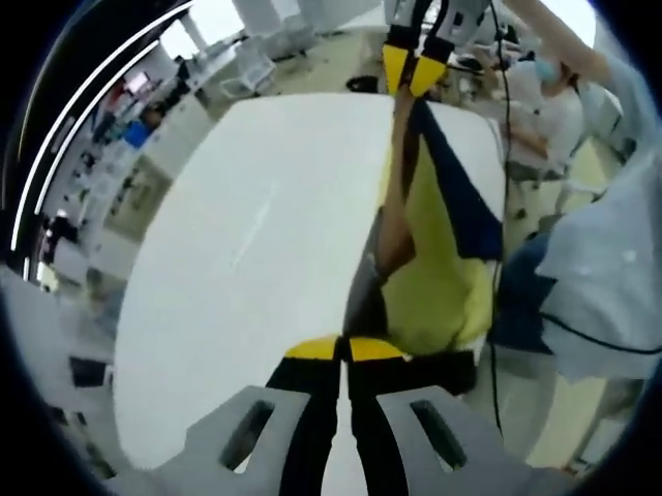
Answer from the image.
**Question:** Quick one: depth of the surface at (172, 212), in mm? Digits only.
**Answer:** 660

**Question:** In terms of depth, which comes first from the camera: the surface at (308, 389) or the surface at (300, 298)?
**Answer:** surface at (308, 389)

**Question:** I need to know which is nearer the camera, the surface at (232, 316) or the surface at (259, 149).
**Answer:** surface at (232, 316)

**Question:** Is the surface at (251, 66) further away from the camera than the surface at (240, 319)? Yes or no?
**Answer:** yes

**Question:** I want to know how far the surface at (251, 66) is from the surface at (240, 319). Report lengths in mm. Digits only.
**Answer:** 2274

